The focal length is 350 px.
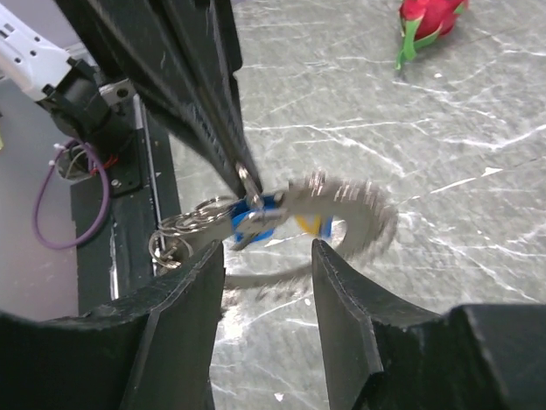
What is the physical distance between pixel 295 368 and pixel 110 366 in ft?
1.207

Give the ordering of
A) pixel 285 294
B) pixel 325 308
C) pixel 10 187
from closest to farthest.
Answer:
pixel 325 308 < pixel 285 294 < pixel 10 187

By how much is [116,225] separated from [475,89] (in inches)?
22.19

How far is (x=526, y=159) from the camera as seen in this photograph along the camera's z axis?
444 millimetres

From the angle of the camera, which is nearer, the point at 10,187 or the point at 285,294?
the point at 285,294

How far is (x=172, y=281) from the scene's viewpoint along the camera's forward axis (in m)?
0.098

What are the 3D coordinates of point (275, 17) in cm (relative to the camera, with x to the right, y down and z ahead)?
(0.4, -35.0, 64.1)

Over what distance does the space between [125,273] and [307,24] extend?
0.518 m

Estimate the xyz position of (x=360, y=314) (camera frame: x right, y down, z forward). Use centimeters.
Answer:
(1.8, 2.2, 7.1)

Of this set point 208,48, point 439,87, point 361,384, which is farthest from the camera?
point 439,87

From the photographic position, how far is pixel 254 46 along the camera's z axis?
61.6 centimetres

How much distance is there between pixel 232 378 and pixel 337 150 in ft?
1.072

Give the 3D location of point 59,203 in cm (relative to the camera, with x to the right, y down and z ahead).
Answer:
(-32.8, -0.2, 53.1)

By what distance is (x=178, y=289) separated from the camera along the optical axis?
0.091 m

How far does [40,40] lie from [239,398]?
0.470 meters

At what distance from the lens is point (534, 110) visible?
472mm

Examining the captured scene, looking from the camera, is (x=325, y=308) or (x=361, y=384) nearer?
(x=361, y=384)

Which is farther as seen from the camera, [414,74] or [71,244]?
[414,74]

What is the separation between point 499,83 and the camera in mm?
500

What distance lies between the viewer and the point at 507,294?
38.0cm

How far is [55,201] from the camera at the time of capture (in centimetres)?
53.4

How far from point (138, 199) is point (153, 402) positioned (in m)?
0.472

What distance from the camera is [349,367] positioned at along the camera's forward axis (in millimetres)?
73
